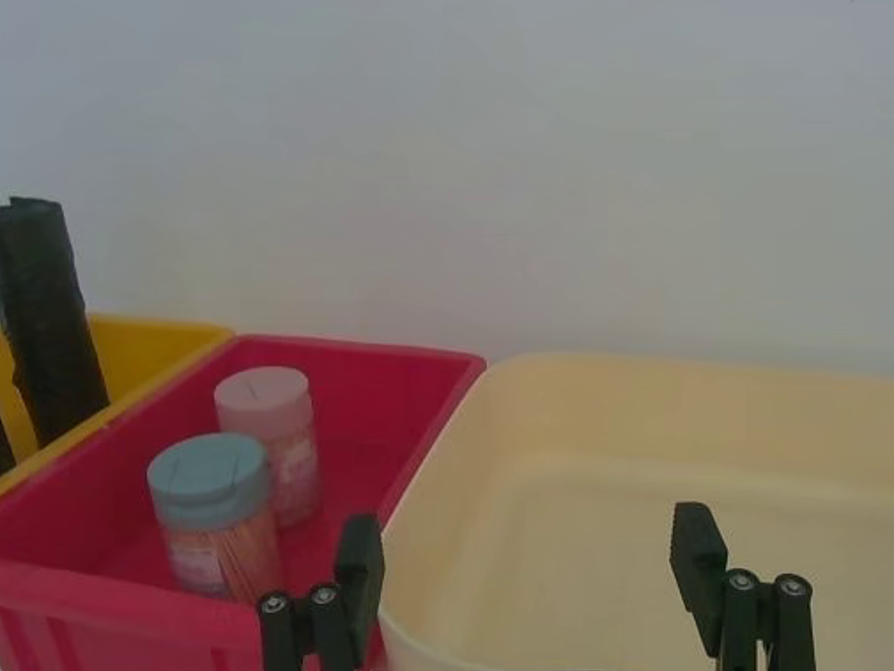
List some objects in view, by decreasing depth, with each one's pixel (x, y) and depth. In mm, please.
jar with pink lid: [273, 406], 364 mm
jar with blue lid: [211, 493], 297 mm

